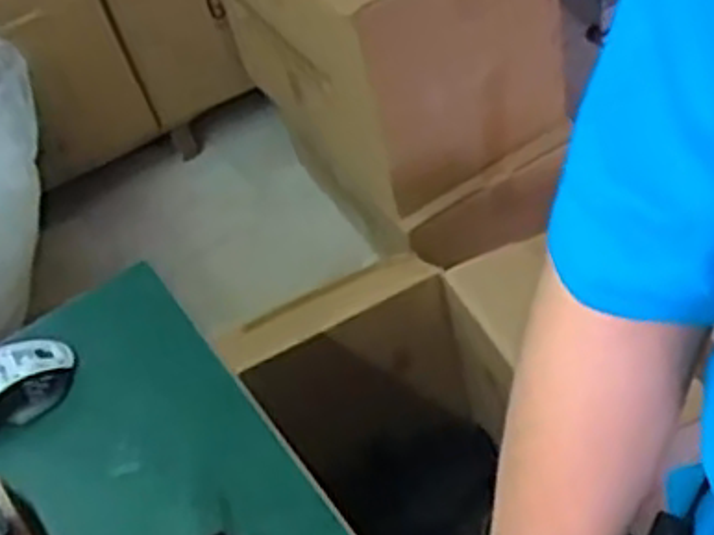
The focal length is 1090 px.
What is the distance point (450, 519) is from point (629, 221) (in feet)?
3.694

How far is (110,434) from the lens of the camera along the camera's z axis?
2.971ft

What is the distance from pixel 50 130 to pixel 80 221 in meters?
0.185

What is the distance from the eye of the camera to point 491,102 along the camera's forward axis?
5.675 ft

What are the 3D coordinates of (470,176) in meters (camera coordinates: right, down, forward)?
(0.189, -0.150, 1.773)

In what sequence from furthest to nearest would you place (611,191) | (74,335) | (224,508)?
(74,335)
(224,508)
(611,191)

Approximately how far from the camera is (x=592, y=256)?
1.302 feet

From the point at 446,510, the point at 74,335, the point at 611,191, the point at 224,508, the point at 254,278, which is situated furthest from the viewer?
the point at 254,278

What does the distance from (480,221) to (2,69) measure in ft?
2.382

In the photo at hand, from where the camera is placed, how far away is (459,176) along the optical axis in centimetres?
177.1

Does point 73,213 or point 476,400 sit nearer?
point 476,400

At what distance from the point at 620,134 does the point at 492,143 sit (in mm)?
1430

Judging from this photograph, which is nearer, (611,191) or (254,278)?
(611,191)

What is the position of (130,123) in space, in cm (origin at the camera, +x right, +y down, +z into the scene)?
(-40.3, -26.5, 204.4)

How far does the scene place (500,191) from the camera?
1.731m

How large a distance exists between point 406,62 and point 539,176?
0.327m

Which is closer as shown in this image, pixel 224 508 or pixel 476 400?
pixel 224 508

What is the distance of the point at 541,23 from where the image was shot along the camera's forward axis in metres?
1.708

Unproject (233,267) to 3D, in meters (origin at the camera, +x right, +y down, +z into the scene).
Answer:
(-0.209, -0.002, 1.961)

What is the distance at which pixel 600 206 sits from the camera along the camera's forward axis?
1.260 feet

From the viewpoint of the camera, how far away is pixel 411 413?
150.1 centimetres

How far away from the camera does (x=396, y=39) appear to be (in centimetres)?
152.2

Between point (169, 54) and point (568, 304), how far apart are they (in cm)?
167.8
